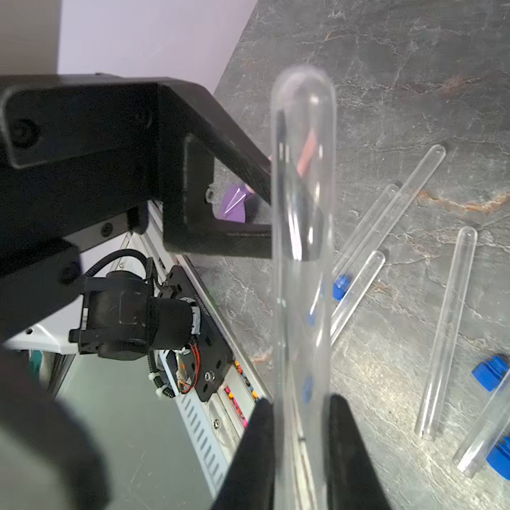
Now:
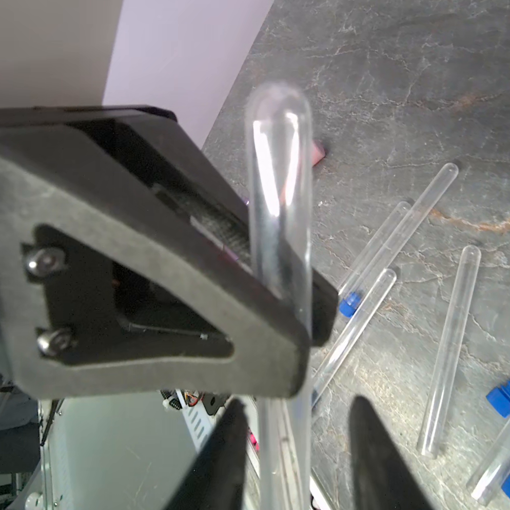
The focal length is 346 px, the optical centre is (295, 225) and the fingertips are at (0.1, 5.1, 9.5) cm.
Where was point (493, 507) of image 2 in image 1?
[478, 478]
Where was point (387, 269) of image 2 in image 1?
[376, 251]
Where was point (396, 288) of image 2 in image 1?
[385, 270]
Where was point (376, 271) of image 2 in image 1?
[365, 253]
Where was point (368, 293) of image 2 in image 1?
[357, 275]
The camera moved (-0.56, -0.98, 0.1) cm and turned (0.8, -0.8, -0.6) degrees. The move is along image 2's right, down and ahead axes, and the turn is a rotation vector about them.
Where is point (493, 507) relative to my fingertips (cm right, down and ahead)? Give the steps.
In image 1: (478, 478)
Lens distortion: small, but non-square pixels can throw off triangulation
Depth ≈ 22.9 cm
Right of the camera ≈ 13.1 cm
Down from the camera ≈ 17.5 cm
From the fingertips = (right, down, depth) - fingertips = (13.1, 17.5, 22.9) - (0.1, 5.1, 9.5) = (13.0, 12.4, 13.4) cm
Would closing now pinch that exact spot? no
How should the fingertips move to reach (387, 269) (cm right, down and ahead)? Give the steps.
In image 1: (376, 251)
Lens distortion: small, but non-square pixels can throw off triangulation
Depth ≈ 31.8 cm
Right of the camera ≈ 8.5 cm
Down from the camera ≈ 3.8 cm
From the fingertips = (right, down, depth) - fingertips = (8.5, 3.8, 31.8) - (0.1, 5.1, 9.5) = (8.4, -1.3, 22.3) cm
Would closing now pinch that exact spot? no
